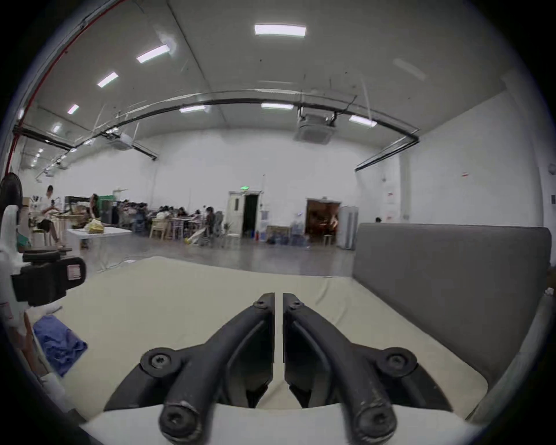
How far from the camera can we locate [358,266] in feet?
3.98

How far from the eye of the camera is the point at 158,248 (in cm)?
362.8

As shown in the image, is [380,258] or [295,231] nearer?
[380,258]

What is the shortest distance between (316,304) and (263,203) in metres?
6.44

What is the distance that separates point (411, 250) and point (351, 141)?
8080 millimetres

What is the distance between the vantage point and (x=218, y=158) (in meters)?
7.03

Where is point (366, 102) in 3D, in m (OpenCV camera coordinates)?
(2.870, -3.916, 3.912)

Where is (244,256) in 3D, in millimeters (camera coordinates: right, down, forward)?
(-903, 920, 4327)

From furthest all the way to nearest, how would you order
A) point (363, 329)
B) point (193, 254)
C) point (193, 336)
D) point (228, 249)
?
point (228, 249), point (193, 254), point (363, 329), point (193, 336)

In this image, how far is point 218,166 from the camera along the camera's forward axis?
7.03m

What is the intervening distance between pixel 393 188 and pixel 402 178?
2.284 ft

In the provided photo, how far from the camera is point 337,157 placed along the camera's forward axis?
23.364 ft

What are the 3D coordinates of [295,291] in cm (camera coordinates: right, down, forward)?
(12.1, 47.2, 107.4)

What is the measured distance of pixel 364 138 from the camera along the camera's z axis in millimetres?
6332

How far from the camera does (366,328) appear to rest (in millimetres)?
601

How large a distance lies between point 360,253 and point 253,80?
5407 mm

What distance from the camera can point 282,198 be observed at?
7.14 m

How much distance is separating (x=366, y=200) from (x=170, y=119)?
10261 millimetres

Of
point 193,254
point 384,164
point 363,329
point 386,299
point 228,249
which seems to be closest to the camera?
point 363,329

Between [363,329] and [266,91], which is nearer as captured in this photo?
[363,329]

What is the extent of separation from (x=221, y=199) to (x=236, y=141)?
286.0 cm

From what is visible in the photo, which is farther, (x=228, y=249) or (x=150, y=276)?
(x=228, y=249)
